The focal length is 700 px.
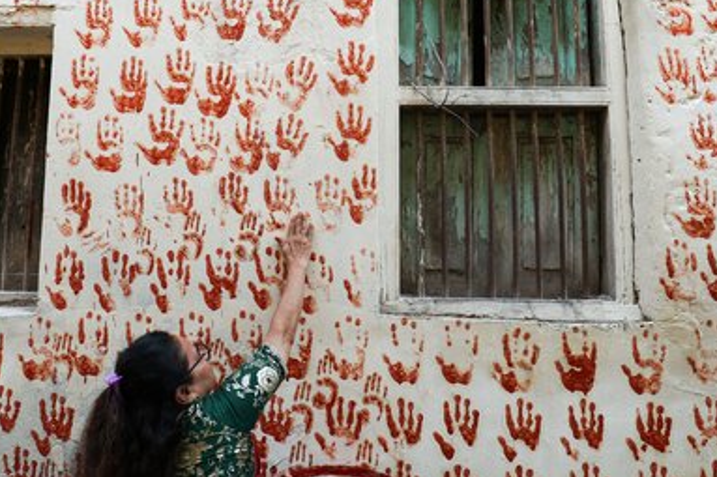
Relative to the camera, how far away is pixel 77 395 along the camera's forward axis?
2.77 meters

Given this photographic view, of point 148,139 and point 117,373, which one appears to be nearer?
point 117,373

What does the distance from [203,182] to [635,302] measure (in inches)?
71.1

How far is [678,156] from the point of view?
2832 mm

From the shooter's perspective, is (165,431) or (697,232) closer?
(165,431)

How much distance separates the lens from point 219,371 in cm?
275

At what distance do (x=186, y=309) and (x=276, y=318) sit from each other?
495mm

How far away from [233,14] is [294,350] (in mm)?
1434

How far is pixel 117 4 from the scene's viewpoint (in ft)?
9.66

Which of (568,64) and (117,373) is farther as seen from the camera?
(568,64)

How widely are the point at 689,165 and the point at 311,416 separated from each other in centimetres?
180

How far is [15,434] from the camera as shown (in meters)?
2.77

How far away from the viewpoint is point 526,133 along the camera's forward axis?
3.00 meters

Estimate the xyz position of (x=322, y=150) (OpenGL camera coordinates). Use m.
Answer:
(-0.15, 0.36, -2.84)

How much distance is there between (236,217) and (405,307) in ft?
2.53

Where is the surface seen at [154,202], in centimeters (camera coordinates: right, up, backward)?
(-84, 15, -284)

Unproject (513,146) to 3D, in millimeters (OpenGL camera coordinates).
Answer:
(656, 390, -2966)

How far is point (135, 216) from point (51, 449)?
3.22 feet

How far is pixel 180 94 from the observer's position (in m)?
2.89

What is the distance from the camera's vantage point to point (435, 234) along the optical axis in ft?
9.72

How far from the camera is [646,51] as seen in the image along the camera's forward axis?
9.49 ft
